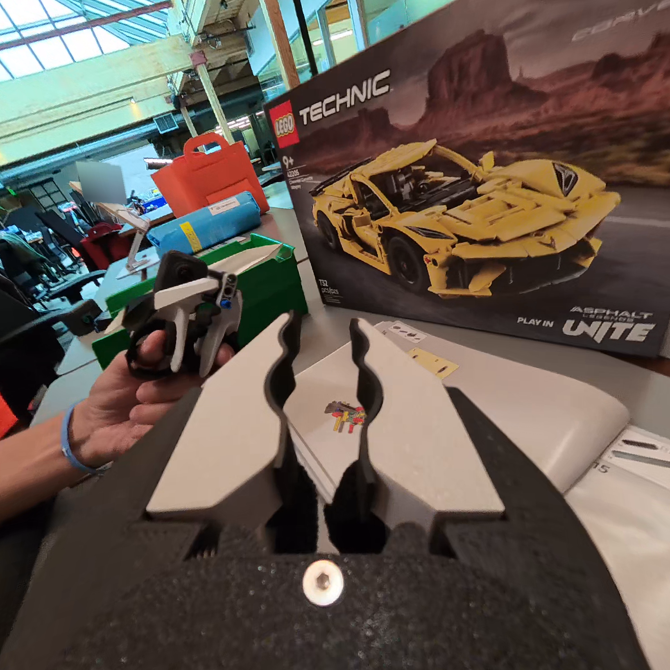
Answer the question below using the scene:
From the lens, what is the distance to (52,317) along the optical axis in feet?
3.081

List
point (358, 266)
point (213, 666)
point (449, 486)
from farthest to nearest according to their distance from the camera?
point (358, 266) > point (449, 486) > point (213, 666)

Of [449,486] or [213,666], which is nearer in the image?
[213,666]

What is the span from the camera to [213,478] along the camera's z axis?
0.220 feet

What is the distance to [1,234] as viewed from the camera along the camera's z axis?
10.942 feet

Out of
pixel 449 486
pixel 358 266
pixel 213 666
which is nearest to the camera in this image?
pixel 213 666

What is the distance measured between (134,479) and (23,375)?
1.369 metres

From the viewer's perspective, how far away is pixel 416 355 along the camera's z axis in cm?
35.1

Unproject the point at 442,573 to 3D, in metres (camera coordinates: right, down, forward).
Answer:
(0.016, 0.037, 0.048)

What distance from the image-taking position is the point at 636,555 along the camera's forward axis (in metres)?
0.163

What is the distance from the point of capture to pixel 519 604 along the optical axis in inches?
1.78

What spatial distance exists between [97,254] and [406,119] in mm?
3204

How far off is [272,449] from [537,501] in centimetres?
5.6

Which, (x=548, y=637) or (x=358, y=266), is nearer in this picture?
(x=548, y=637)

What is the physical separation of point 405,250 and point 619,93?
0.624 feet

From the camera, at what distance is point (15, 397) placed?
1.037 meters

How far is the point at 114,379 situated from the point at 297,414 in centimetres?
16.2

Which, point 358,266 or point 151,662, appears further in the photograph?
point 358,266

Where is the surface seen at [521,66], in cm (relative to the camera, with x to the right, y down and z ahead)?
(12.2, -17.5, 23.1)

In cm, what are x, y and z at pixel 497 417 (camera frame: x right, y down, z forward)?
(12.2, 6.4, 24.7)

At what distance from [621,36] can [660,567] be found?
282 millimetres

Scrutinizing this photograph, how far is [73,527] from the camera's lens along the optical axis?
0.058m

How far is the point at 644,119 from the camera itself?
0.679 feet
